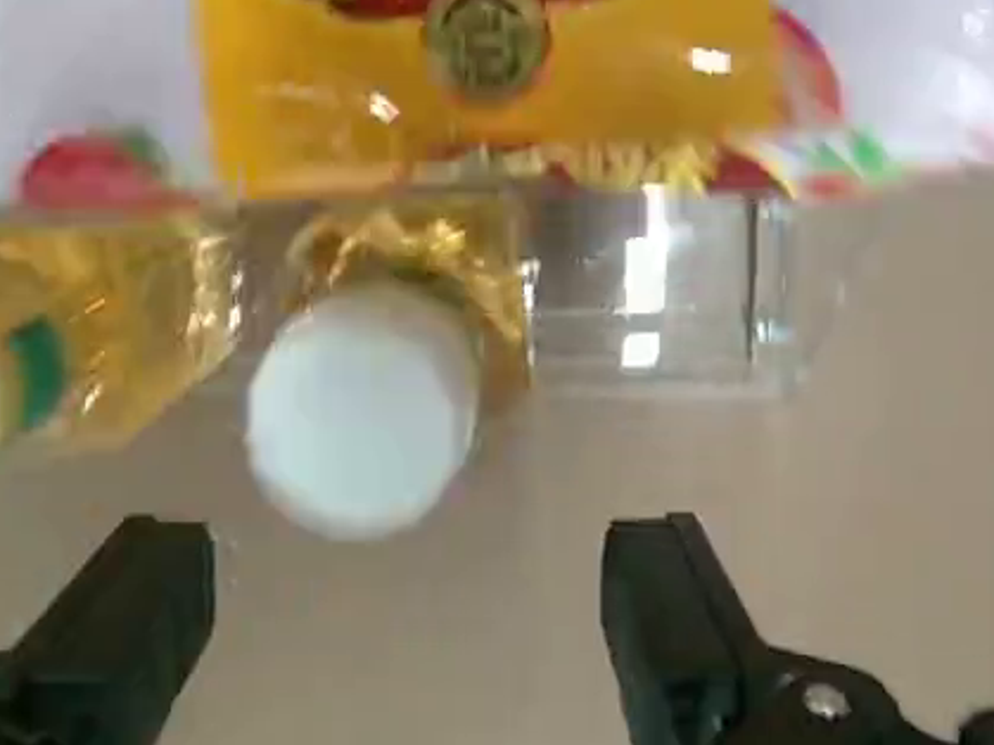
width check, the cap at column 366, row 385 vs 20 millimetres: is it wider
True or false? True
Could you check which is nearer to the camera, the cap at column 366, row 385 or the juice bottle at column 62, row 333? cap
